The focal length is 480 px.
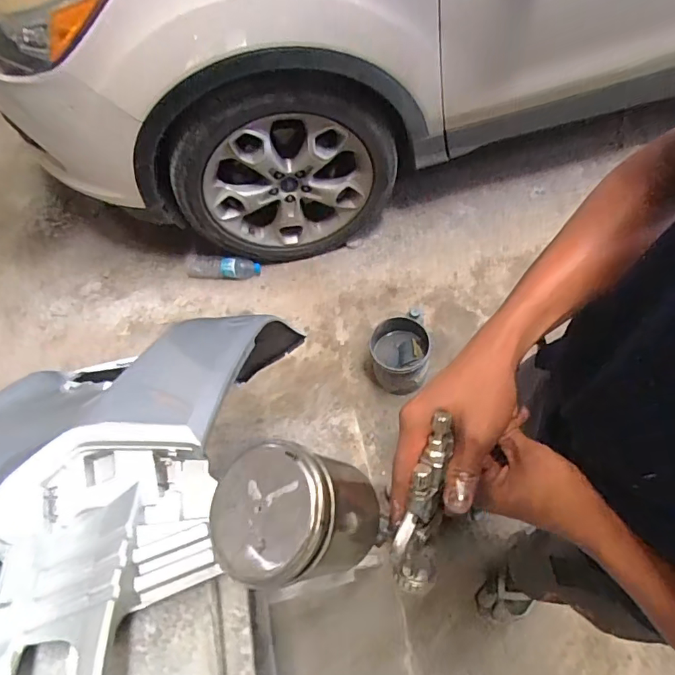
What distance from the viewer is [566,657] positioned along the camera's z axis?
1148 millimetres

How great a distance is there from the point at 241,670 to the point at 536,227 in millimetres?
1690

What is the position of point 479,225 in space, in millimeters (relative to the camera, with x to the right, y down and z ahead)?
(532, -421, 1756)

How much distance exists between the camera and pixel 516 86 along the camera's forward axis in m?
1.343

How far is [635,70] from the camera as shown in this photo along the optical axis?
1384 millimetres

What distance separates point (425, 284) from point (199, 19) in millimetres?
1017

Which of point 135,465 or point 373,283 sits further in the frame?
point 373,283

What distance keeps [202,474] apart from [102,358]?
1480mm

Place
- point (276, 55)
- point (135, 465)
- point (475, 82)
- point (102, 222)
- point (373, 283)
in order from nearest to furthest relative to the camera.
point (135, 465)
point (276, 55)
point (475, 82)
point (373, 283)
point (102, 222)

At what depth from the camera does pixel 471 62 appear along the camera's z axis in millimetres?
1271

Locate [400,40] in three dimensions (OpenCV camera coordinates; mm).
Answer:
(160, -754, 1181)

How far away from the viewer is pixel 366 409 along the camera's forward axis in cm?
147.2

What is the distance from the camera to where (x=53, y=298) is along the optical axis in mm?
1809

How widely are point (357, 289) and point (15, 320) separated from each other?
1291 millimetres

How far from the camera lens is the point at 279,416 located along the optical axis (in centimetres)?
147.6

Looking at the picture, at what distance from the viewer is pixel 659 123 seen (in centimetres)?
179.0

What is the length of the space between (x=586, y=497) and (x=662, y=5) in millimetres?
1502

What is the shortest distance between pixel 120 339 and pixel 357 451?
3.004 ft

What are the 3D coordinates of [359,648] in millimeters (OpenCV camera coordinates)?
(53, 732, 1154)

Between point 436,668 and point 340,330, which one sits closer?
point 436,668

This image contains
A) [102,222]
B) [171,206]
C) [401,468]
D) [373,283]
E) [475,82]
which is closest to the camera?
[401,468]

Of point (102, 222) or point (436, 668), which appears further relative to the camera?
point (102, 222)

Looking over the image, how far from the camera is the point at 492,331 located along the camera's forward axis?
0.360 metres
